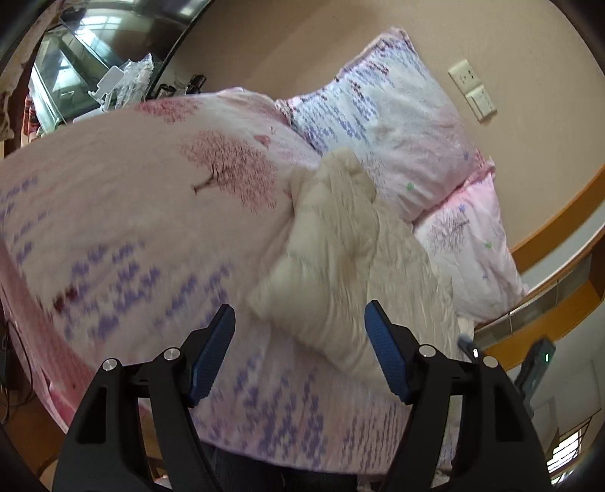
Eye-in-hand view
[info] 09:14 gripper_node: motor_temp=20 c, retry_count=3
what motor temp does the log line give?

the log gives a motor temp of 20 c.

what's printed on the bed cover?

it has a pinkish-red tree and clusters of small purple marks on a pale pink background.

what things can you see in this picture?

there's a bed with a patterned cover, pillows, a cream quilted item, a wall switch or socket, a dark glossy screen-like panel and the black gripper.

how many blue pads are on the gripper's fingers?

there are two blue pads, one on each finger.

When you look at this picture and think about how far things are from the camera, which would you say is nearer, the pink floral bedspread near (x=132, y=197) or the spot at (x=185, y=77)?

the pink floral bedspread near (x=132, y=197)

